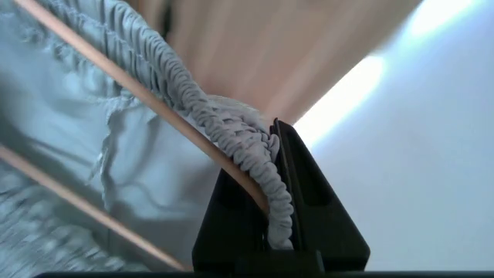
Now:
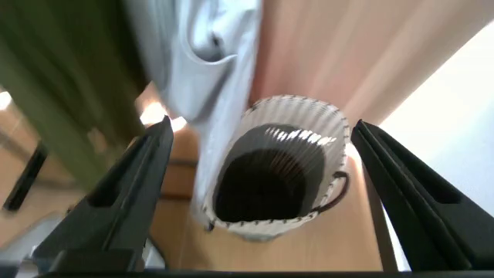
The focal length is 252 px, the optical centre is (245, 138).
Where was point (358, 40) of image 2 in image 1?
[278, 53]
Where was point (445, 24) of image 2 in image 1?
[343, 52]
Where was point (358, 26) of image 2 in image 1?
[278, 41]
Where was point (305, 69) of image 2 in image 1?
[231, 72]
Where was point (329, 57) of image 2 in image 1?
[253, 64]
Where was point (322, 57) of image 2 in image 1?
[247, 63]
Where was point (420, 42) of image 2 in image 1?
[325, 62]
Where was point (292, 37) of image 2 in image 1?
[220, 41]
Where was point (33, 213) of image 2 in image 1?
out of view
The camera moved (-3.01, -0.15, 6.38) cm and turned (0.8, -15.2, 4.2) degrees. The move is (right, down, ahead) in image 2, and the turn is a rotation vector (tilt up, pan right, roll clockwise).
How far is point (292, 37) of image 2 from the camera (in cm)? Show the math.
Match in image 1: (220, 41)
Lens distortion: small
Corrected for the turn = (220, 41) rotated by (-0.8, 15.2, -4.2) degrees = (280, 44)
Shift in x = 280 - 292 = -12 px
Pixels from centre = 280 - 245 = 35 px
Depth = (focal length * move right - pixels from centre * move ahead) / shift = (252 * (-3.01) - 35 * 6.38) / (-12) = (-758.52 - 223.3) / (-12) = -981.82 / (-12) = 81.8 cm
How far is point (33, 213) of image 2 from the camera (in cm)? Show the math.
Match in image 1: out of view, so can't triangulate
Depth: about 84.0 cm
